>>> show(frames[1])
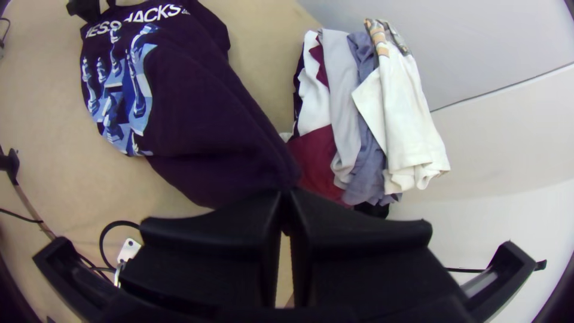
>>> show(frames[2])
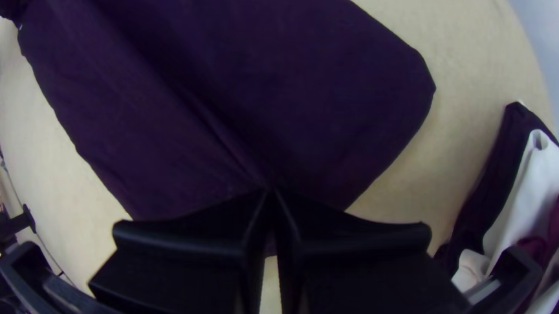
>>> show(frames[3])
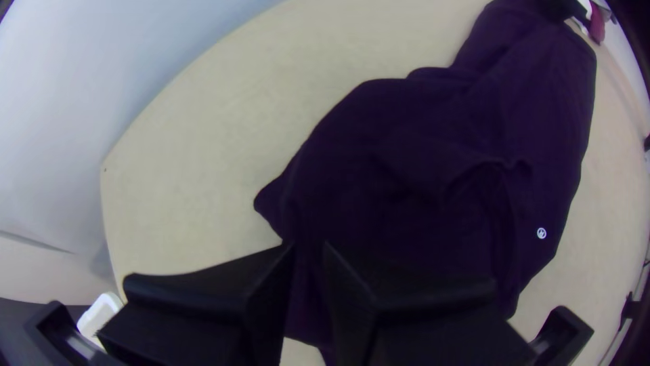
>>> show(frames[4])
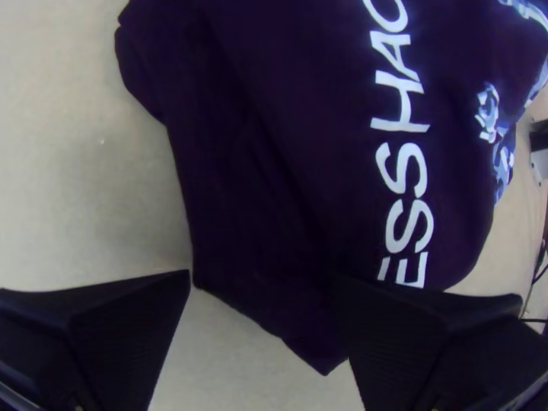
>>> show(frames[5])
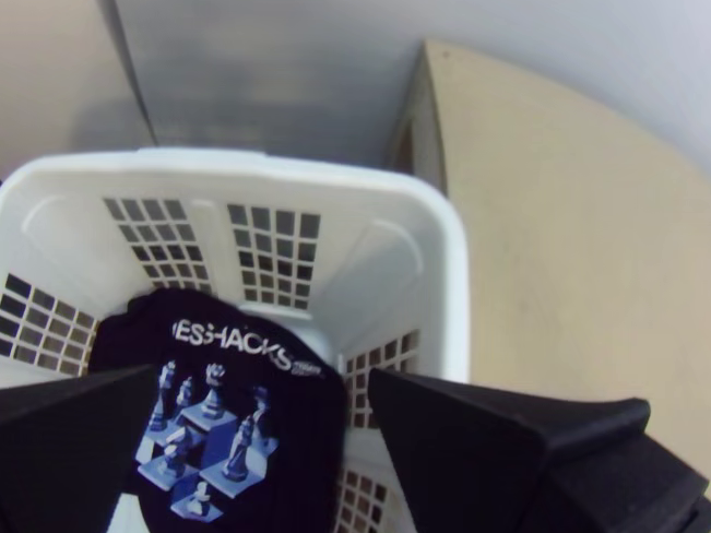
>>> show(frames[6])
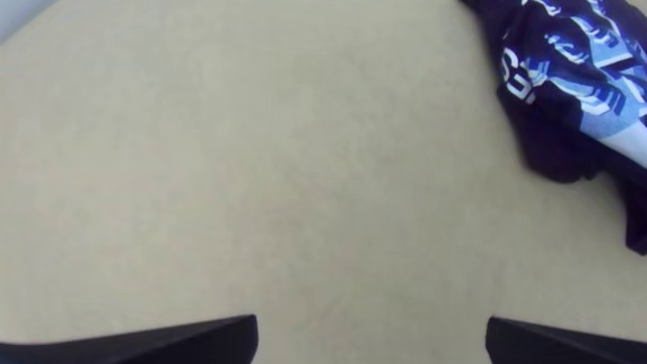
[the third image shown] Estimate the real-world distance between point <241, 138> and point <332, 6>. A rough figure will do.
9 in

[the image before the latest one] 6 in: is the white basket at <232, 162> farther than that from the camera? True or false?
true

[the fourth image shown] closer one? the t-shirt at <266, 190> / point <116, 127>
the t-shirt at <266, 190>

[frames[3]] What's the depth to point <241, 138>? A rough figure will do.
9 in

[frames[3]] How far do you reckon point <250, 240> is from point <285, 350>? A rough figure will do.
4 in

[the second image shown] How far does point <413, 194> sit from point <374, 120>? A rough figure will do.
3 in

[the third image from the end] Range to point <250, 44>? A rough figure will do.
3 in

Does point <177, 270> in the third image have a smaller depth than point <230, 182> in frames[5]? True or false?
true

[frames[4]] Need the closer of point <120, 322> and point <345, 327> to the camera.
point <120, 322>

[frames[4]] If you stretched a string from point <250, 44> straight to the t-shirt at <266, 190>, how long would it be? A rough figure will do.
2 in

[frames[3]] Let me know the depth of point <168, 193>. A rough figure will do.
9 in

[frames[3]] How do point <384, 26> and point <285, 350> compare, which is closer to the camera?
point <285, 350>

